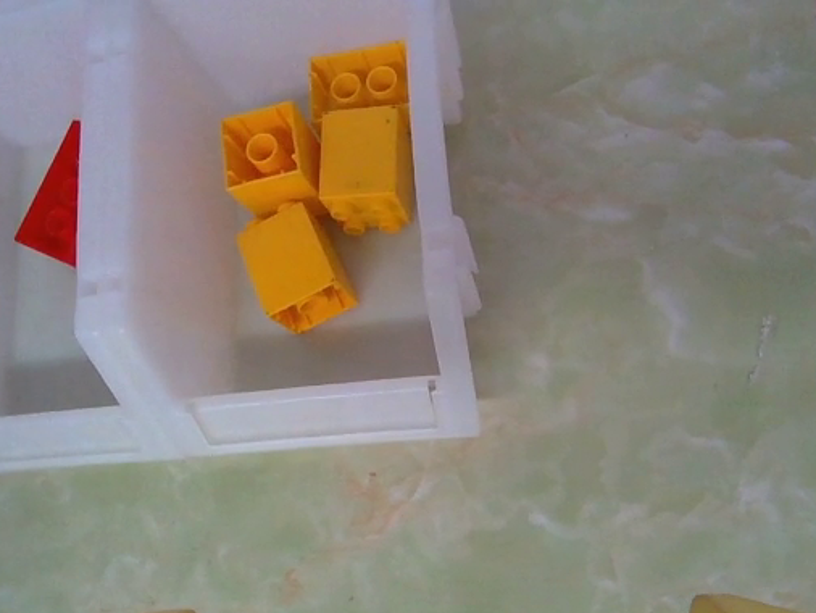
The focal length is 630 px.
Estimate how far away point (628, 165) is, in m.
0.265
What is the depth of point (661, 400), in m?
0.247
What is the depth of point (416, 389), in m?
0.221
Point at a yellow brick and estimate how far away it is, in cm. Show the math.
Position in the image: (303, 289)
Opposite edges: (268, 218), (320, 322)
Apparent size = √((320 − 268)² + (322 − 218)²) = 116 px
True size ≈ 4.8 cm
Depth = focal length × true size / apparent size = 630 × 4.8 / 116 = 26.1 cm
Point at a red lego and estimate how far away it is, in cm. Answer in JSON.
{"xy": [45, 231], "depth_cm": 28.6}
